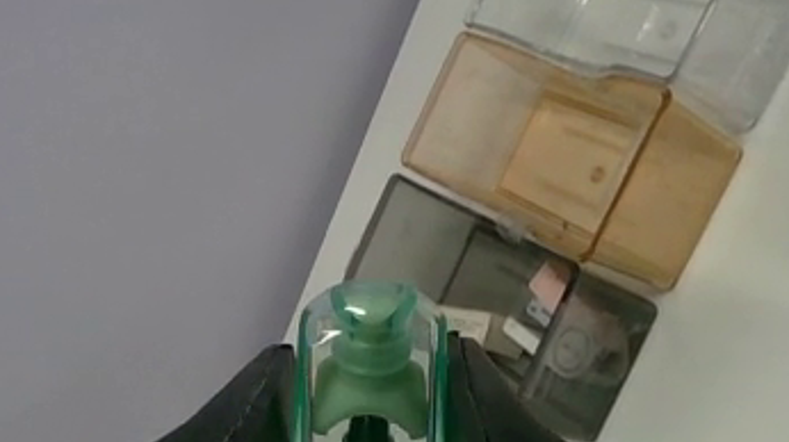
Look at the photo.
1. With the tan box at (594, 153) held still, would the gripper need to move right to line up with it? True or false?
true
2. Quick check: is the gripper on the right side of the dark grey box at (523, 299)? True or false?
false
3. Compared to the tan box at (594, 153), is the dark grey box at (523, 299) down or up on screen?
down
